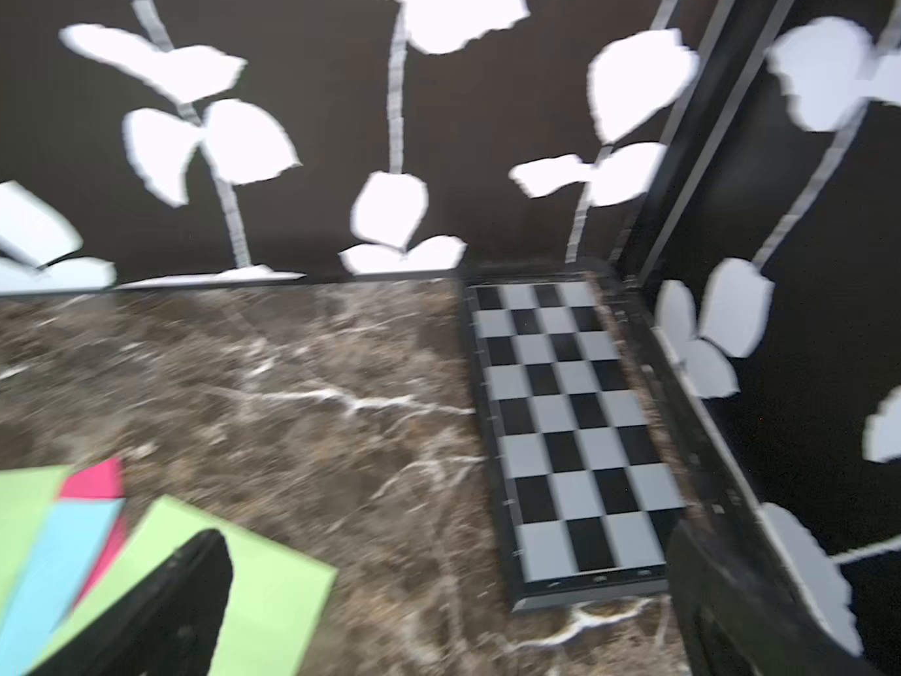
Forward gap along the gripper's pointing direction between gripper tips and the black-and-grey checkerboard at x=564, y=429 in cm?
Answer:
21.8 centimetres
Going by the picture from the wrist, should the gripper shift up or shift down to point at the green sheet at x=272, y=585?
Answer:
Down
Identify whether the black-and-grey checkerboard at x=564, y=429 is left or right of the gripper in the image.
Answer:
Right
Along the approach direction, how far is the green sheet at x=272, y=585 past the fingertips in cm?
Answer:
12.4 centimetres
what sideways move puts the gripper in line with the green sheet at x=272, y=585 in cm?
Answer:
Left by 12.0 centimetres
